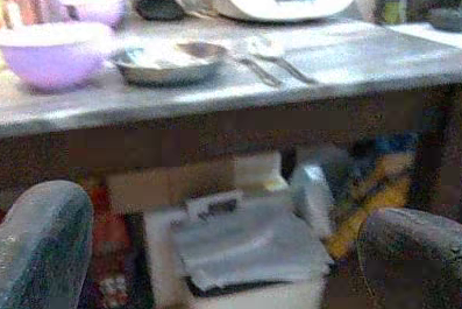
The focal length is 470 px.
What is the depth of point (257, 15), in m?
0.910
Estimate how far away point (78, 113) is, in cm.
51.7
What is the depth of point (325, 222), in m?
1.181
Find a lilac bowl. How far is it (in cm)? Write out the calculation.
Pixel: (55, 63)
Edges: (5, 59), (110, 52)
Size in pixels = √((110 - 5)² + (59 - 52)²) = 105 px
True size ≈ 12.5 cm
Depth = focal length · true size / size in pixels = 470 · 12.5 / 105 = 56.0 cm
